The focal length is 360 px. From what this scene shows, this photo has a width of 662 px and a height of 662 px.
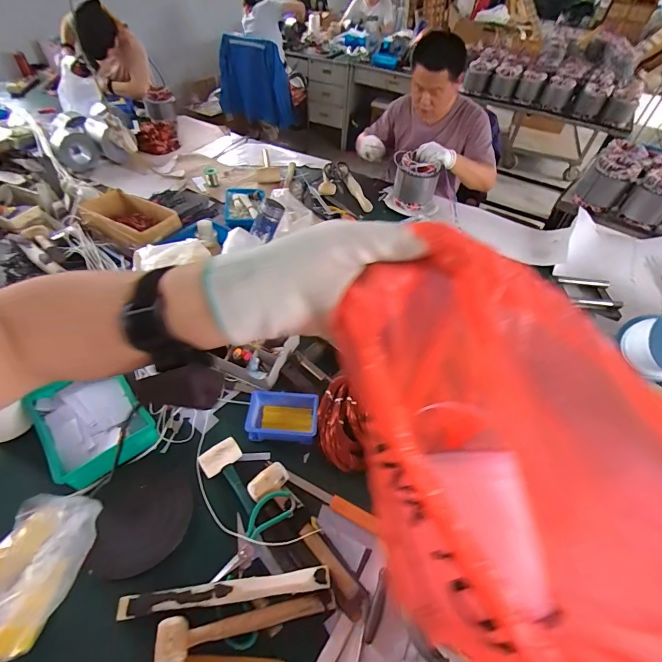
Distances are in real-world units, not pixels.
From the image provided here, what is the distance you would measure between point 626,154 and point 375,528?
1595 millimetres

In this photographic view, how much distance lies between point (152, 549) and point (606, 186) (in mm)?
1712

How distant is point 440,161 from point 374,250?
1191mm

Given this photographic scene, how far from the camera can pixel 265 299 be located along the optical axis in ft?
0.737

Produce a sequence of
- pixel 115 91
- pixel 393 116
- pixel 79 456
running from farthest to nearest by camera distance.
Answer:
1. pixel 115 91
2. pixel 393 116
3. pixel 79 456

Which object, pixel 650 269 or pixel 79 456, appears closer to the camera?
pixel 79 456

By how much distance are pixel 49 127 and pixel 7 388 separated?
1.737m

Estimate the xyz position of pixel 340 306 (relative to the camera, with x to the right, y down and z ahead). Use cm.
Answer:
(0.6, -1.6, 24.0)

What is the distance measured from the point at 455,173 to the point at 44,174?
1558 millimetres

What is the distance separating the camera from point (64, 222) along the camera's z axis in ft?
3.573

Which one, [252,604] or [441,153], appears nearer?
[252,604]

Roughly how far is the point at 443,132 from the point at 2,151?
5.420 feet

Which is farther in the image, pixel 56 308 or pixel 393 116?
pixel 393 116

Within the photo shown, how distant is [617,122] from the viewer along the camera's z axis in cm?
188.8

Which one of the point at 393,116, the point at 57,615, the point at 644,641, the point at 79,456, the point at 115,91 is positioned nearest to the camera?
the point at 644,641

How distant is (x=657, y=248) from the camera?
1.245m

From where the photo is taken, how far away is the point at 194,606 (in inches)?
21.57

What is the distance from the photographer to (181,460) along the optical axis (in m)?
0.729

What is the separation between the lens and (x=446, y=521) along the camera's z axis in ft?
0.754

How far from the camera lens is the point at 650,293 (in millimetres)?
1191

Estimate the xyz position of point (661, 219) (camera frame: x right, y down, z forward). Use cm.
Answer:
(115.1, -38.8, 123.8)

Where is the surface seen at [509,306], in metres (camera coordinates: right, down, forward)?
(0.106, -0.015, 0.212)

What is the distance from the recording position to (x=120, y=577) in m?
0.581
